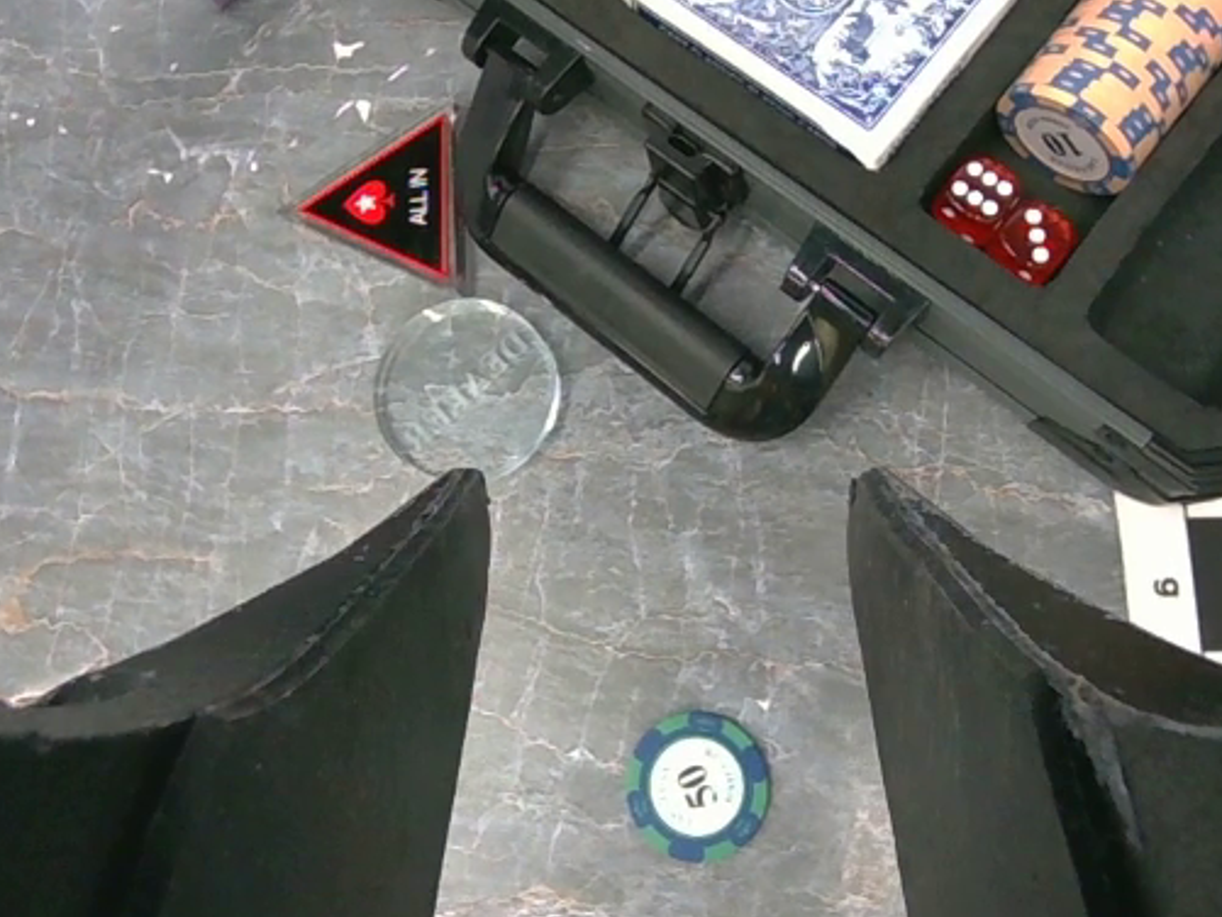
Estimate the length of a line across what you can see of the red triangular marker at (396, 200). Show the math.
Physical size ≈ 5.2 cm
Endpoints: (298, 206), (451, 198)
Size in pixels = √((451 - 298)² + (206 - 198)²) = 153 px
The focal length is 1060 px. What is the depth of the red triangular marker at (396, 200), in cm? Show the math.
Depth = focal length · physical size / size in pixels = 1060 · 5.2 / 153 = 36.0 cm
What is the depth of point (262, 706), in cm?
7.0
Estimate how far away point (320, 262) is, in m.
0.35
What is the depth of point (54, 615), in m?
0.33
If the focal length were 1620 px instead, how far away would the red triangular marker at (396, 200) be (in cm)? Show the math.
Depth = focal length · physical size / size in pixels = 1620 · 5.2 / 153 = 55.1 cm
